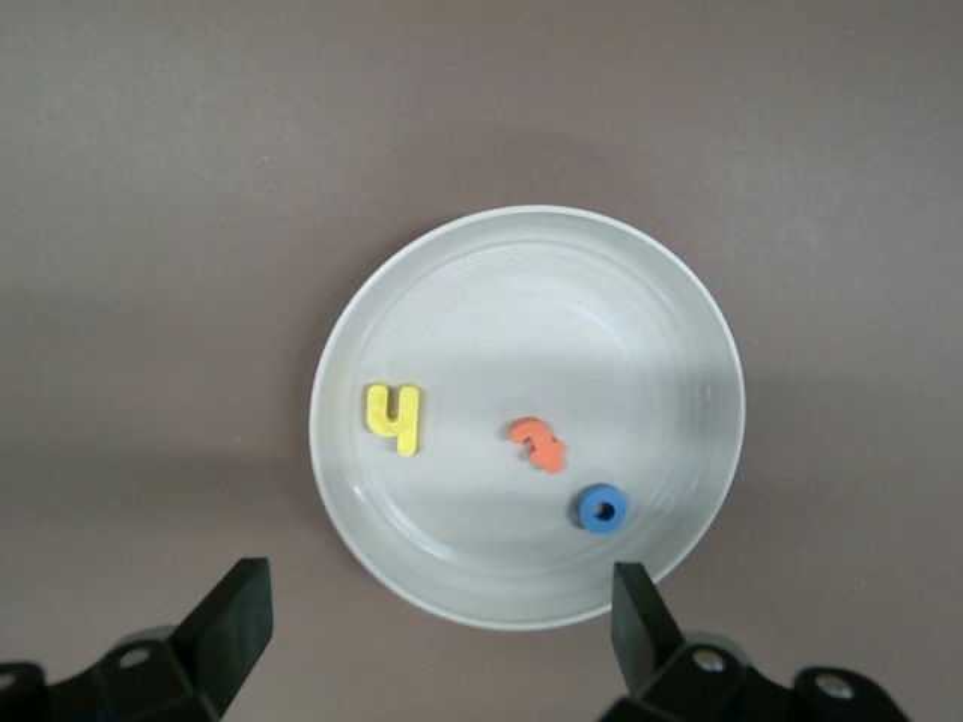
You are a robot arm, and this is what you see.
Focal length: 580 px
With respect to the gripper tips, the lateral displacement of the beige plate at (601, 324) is 6.7 centimeters right.
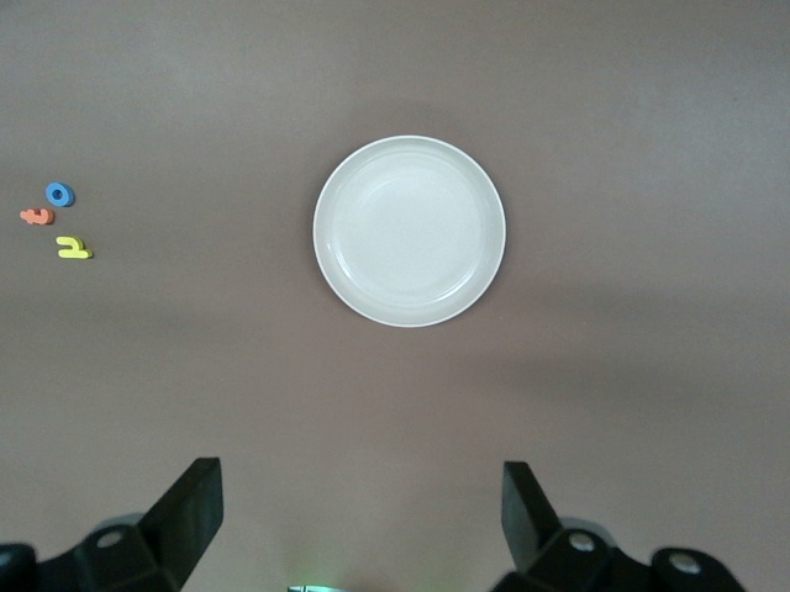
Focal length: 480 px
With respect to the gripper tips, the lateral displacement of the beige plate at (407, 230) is 2.5 centimeters right.
